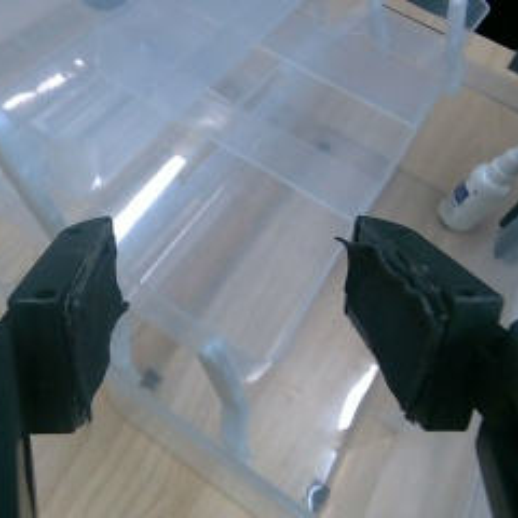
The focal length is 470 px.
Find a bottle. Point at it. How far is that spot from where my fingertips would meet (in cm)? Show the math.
Where the fingertips would meet: pixel (242, 267), depth ≈ 11.2 cm
Bottle: pixel (478, 193), depth ≈ 34.6 cm
Ahead = object depth − fingertip depth = 34.6 − 11.2 = 23.4 cm
Right of the fingertips ≈ 19.6 cm
Down from the fingertips ≈ -5.1 cm
Total distance = √(ahead² + right² + down²) = √(23.4² + 19.6² + (-5.1)²) = 30.9 cm
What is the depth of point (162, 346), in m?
0.304
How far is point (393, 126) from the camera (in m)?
0.439
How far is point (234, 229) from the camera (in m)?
0.356
